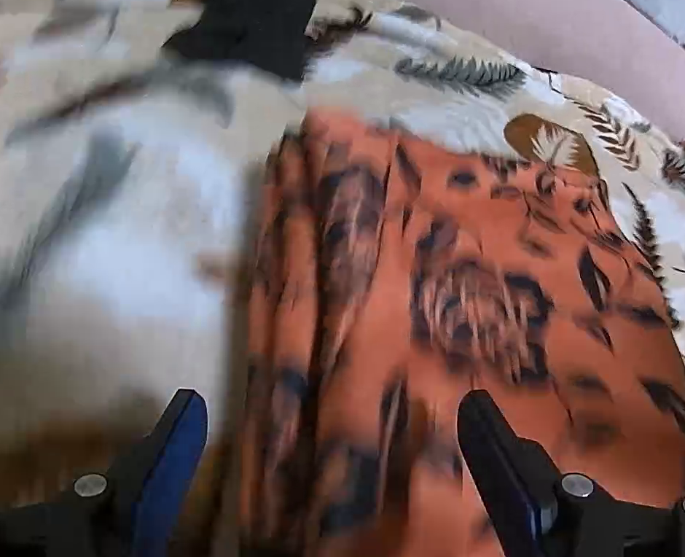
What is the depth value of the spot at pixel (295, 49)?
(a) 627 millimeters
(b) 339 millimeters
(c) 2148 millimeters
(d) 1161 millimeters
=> b
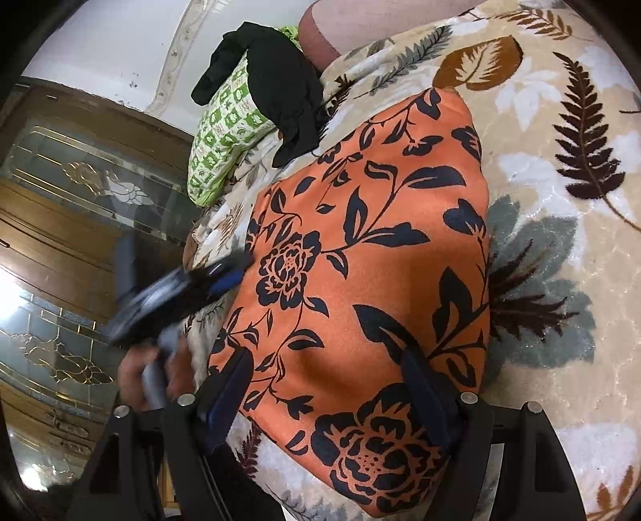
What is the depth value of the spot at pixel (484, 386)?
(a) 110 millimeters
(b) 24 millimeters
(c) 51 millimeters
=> a
